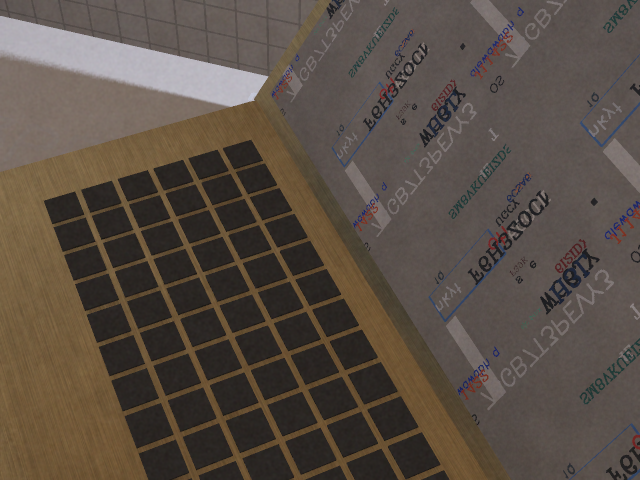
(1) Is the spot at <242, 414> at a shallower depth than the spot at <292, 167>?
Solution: yep
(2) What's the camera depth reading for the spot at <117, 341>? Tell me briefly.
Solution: I'd estimate 44.2cm.
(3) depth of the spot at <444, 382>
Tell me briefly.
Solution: That's 42.7cm.
